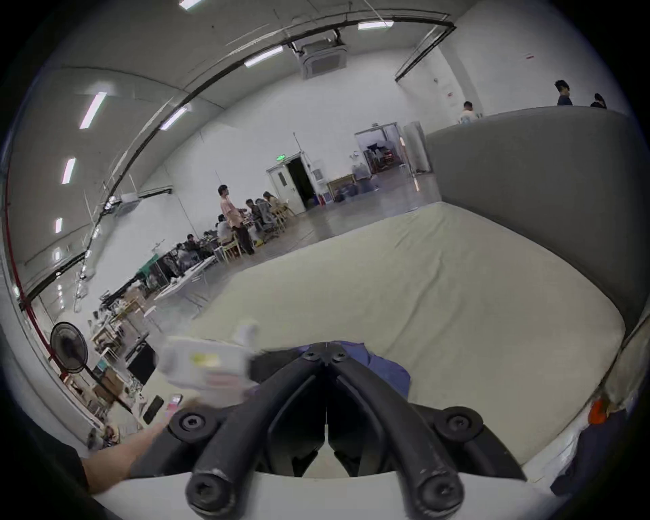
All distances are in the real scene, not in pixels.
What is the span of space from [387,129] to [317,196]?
3.757m

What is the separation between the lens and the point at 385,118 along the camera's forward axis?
5473 mm

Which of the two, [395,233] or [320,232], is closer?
[395,233]

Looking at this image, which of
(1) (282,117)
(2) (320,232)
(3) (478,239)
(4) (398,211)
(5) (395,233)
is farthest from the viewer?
(1) (282,117)

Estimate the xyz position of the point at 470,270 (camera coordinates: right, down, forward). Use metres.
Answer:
(0.510, 0.037, 0.549)

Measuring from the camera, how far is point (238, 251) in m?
4.874

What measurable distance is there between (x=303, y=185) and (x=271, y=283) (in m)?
6.623

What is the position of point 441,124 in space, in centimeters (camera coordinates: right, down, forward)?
(448.9, -522.7, 526.4)

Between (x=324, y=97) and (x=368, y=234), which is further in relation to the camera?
(x=324, y=97)

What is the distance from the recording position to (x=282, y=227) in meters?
5.571

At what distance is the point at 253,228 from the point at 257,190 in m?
2.686

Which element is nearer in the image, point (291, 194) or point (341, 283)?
point (341, 283)

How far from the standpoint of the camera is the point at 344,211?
15.308 ft

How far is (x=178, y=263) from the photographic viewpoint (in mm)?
5563

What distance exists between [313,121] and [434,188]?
4.808 meters

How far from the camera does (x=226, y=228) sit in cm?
456.9

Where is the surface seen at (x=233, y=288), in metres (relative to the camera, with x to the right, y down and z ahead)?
(-0.690, 0.215, 1.341)

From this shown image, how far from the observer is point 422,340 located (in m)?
0.431

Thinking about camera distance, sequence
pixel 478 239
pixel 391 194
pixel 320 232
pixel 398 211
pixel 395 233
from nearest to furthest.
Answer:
pixel 478 239 → pixel 395 233 → pixel 398 211 → pixel 320 232 → pixel 391 194

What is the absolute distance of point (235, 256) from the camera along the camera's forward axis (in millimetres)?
5167

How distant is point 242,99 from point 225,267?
632.0 cm

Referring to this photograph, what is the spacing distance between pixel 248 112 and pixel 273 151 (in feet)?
6.284

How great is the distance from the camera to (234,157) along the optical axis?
20.307 ft
